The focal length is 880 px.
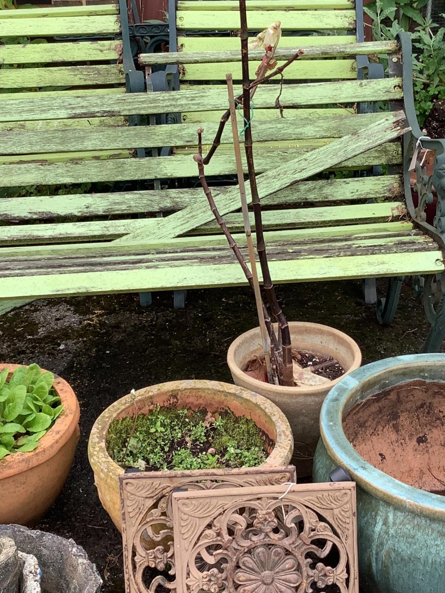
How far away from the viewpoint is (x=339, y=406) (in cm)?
249

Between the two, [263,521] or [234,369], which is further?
[234,369]

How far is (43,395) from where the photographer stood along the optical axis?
274cm

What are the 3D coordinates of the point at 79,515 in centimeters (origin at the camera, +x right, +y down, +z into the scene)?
(-47, 72, 288)

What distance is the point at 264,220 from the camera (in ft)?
11.7

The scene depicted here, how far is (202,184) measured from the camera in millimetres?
2813

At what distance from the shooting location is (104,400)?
11.4ft

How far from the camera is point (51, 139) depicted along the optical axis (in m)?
3.52

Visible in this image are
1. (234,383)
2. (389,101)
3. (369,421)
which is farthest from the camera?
(389,101)

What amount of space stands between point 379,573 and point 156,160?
1.96 m

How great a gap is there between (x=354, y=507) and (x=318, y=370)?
0.83m

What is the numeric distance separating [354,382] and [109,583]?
930 mm

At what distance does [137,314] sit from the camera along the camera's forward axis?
417cm

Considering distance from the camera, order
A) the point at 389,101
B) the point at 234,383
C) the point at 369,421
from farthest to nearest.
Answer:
the point at 389,101, the point at 234,383, the point at 369,421

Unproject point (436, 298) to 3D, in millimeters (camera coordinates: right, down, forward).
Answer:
(792, 6, 3266)

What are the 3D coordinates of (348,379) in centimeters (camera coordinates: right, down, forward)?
(37, 24, 259)

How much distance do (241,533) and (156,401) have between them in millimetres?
645

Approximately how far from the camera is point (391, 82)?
3600mm

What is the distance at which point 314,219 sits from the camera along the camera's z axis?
11.7 feet

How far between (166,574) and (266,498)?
43cm

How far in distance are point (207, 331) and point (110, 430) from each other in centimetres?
139

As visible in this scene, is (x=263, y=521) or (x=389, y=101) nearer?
(x=263, y=521)

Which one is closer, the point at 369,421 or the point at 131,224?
the point at 369,421
